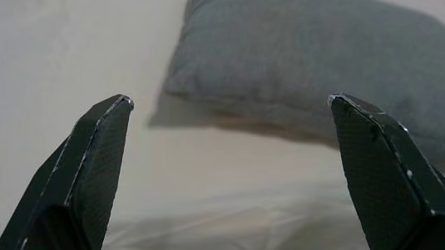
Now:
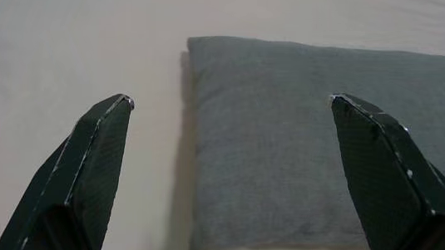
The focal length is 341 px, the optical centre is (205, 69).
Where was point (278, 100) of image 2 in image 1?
[256, 7]
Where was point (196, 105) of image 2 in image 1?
[193, 10]
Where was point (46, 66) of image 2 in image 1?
out of view
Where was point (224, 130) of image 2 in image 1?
[209, 23]
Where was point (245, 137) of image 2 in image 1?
[225, 28]
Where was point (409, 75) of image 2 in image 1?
[371, 8]
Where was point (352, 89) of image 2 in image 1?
[318, 8]
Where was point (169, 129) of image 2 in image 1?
[171, 39]
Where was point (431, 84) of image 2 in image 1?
[387, 16]
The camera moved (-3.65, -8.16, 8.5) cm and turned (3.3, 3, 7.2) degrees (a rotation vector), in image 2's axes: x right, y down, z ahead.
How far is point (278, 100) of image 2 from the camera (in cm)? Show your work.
In image 1: (256, 7)
Lens distortion: small
With the camera's turn undone = (256, 7) rotated by (-3.3, -3, -7.2) degrees = (231, 23)
Shift in y = 23 - 100 = -77 px
Pixels from centre = 23 - 69 = -46 px
Depth = (focal length * move down - pixels from centre * move ahead) / shift = (341 * (-8.16) - (-46) * 8.5) / (-77) = (-2782.56 - (-391)) / (-77) = -2391.56 / (-77) = 31.1 cm
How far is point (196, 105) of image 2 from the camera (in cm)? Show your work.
In image 1: (193, 10)
Lens distortion: small
With the camera's turn undone = (193, 10) rotated by (-3.3, -3, -7.2) degrees = (169, 33)
Shift in y = 33 - 105 = -72 px
Pixels from centre = 33 - 69 = -36 px
Depth = (focal length * move down - pixels from centre * move ahead) / shift = (341 * (-8.16) - (-36) * 8.5) / (-72) = (-2782.56 - (-306)) / (-72) = -2476.56 / (-72) = 34.4 cm
